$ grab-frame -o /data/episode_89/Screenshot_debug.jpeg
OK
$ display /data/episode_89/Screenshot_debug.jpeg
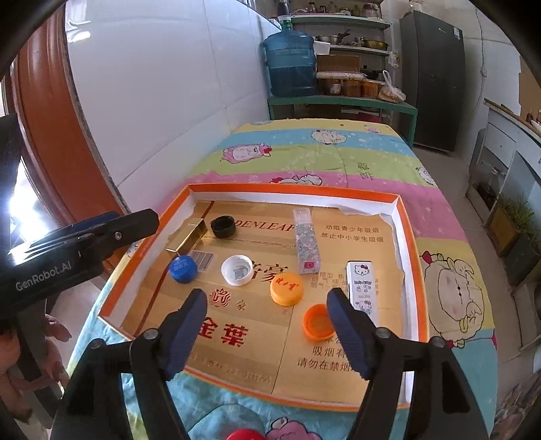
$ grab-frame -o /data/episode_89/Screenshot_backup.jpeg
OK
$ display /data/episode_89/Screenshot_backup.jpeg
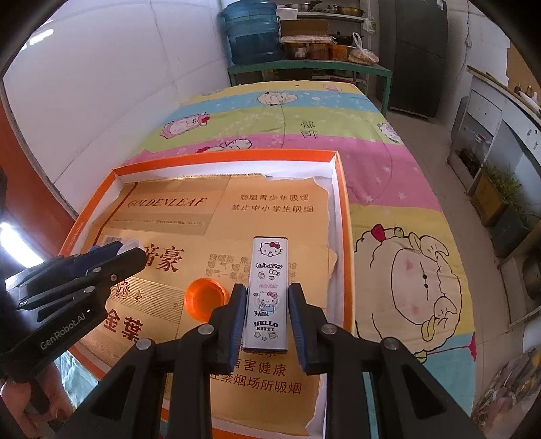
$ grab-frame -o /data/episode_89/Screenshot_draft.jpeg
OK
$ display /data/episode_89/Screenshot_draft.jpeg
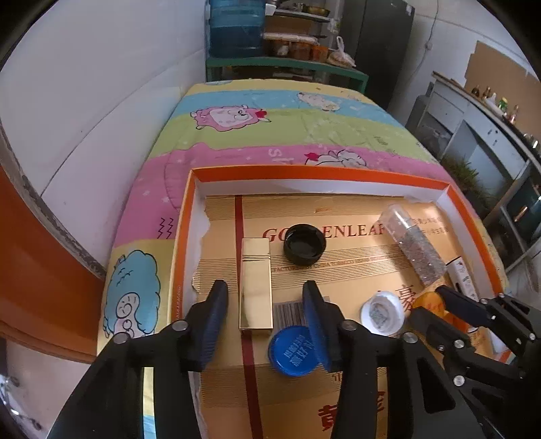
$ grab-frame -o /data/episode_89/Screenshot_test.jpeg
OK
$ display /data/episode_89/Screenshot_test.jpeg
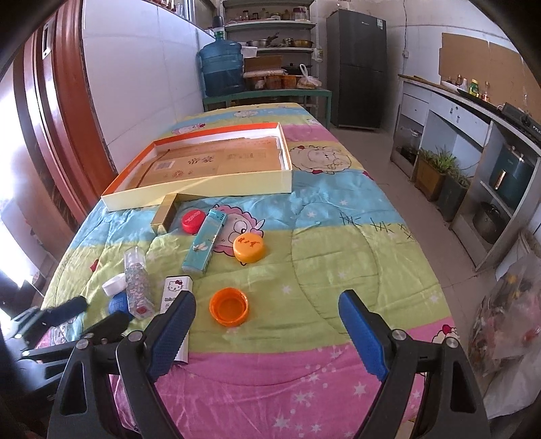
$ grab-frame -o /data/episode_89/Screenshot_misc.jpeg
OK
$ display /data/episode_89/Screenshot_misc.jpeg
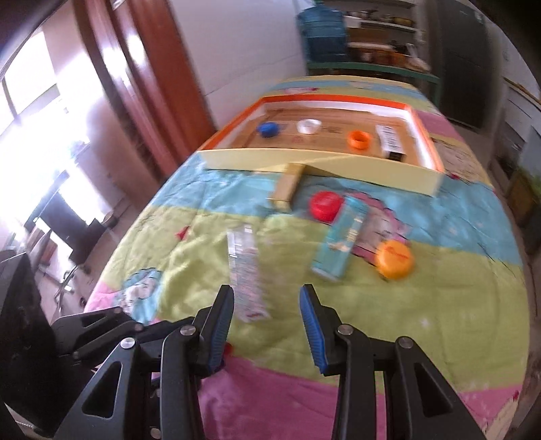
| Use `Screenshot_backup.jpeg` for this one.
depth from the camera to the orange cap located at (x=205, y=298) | 5.3 inches |
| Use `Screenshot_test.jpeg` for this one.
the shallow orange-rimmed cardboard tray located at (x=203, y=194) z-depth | 10.3 inches |
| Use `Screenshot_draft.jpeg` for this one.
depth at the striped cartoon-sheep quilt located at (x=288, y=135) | 10.1 inches |
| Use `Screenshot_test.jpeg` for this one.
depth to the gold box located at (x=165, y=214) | 8.9 inches |
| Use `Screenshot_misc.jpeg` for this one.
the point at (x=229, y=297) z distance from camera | 4.4 inches |
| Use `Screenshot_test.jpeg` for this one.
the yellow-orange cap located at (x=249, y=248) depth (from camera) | 7.5 inches |
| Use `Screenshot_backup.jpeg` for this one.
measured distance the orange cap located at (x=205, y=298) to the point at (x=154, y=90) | 21.2 inches |
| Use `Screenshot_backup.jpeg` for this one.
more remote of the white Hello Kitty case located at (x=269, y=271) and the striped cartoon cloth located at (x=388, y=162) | the striped cartoon cloth |
